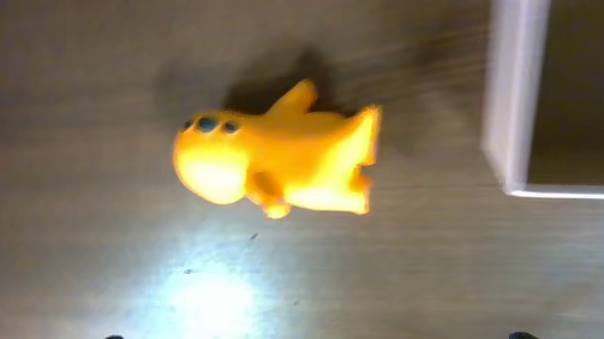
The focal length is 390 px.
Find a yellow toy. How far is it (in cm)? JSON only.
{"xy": [281, 158], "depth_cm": 23.8}
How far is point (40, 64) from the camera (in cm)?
33.4
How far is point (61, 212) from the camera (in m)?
0.393
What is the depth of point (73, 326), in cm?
45.6
